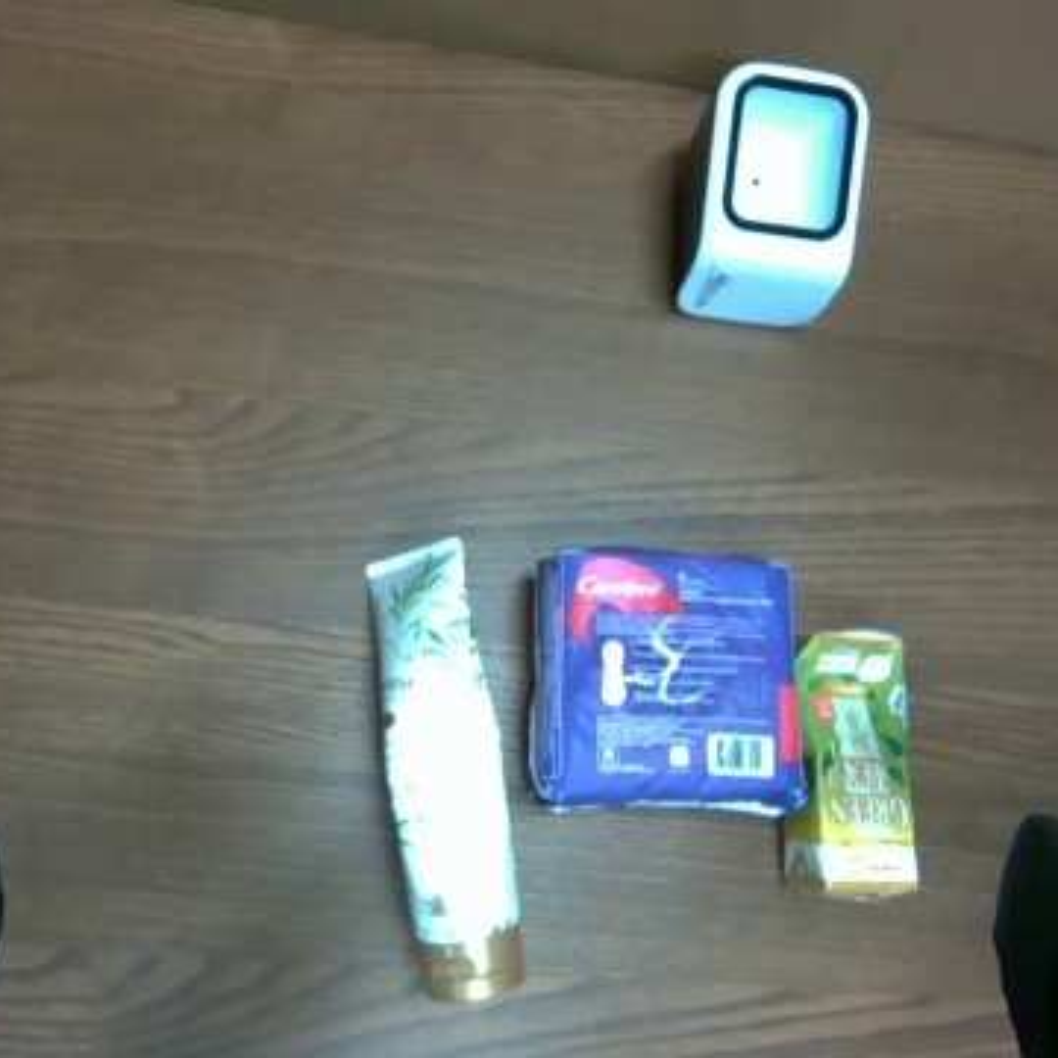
- Estimate the camera-relative 3D coordinates of the tissue pack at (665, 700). Units: cm. Axes: x forward, y right, z up.
= 45.7, 8.6, -8.1
- In cm, what is the displacement from the camera's optical center to the tube? Use the axes x forward, y right, z up.
= 44.8, -2.3, -8.1
